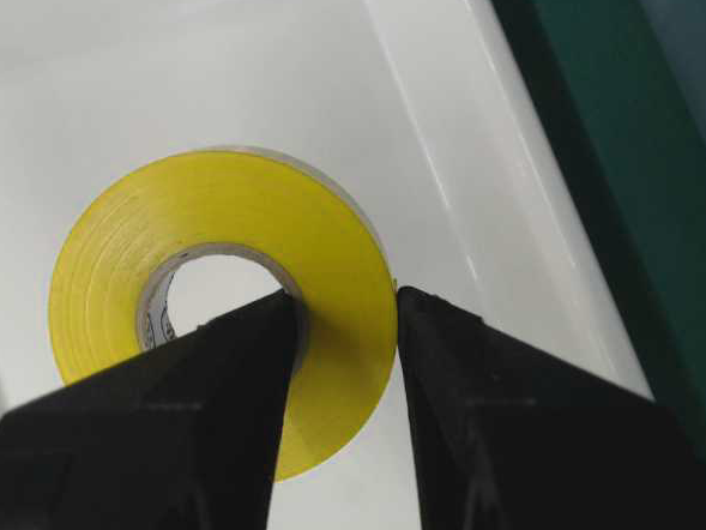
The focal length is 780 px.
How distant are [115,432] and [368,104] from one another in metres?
0.204

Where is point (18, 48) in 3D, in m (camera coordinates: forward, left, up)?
(0.260, 0.111, 0.072)

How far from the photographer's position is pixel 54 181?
0.257m

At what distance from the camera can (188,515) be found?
8.1 cm

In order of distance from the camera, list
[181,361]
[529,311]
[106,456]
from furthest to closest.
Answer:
[529,311]
[181,361]
[106,456]

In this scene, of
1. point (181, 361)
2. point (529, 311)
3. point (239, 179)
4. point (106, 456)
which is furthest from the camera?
point (529, 311)

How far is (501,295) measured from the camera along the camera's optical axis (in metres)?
0.256

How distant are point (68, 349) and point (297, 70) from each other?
15.3 cm

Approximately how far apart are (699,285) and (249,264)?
154 mm

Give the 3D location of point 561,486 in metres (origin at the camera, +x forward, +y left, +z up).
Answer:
(0.077, -0.021, -0.022)

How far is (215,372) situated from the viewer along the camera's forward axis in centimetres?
10.0

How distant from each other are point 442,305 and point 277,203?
0.113ft

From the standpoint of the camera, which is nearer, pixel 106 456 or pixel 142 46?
pixel 106 456

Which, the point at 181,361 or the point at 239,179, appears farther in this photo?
the point at 239,179

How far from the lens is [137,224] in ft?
0.464

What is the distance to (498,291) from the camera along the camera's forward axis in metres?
0.256

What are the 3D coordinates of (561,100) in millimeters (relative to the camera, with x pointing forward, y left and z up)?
(277, -74, 58)

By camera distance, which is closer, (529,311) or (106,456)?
(106,456)

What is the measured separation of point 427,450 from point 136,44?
0.643 ft

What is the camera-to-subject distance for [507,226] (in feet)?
0.818

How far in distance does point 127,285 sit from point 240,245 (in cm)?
2.3

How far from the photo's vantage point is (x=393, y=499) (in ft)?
0.827

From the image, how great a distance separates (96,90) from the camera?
26.3 centimetres
